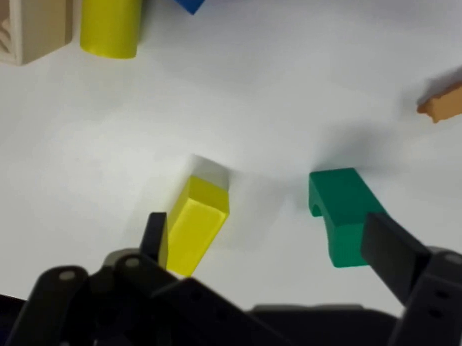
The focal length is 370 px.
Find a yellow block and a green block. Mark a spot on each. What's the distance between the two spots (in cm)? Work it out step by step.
Yellow block: at (112, 11), depth ≈ 17.6 cm
Green block: at (342, 200), depth ≈ 21.1 cm
Gap across the image ≈ 15.6 cm
Depth gap = 21.1 - 17.6 = 3.5 cm
Total distance = sqrt(gap across the image^2 + depth gap^2) = sqrt(15.6^2 + 3.5^2) = 16.0 cm
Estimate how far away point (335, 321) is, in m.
0.091
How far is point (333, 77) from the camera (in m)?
0.213
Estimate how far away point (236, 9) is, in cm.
19.7
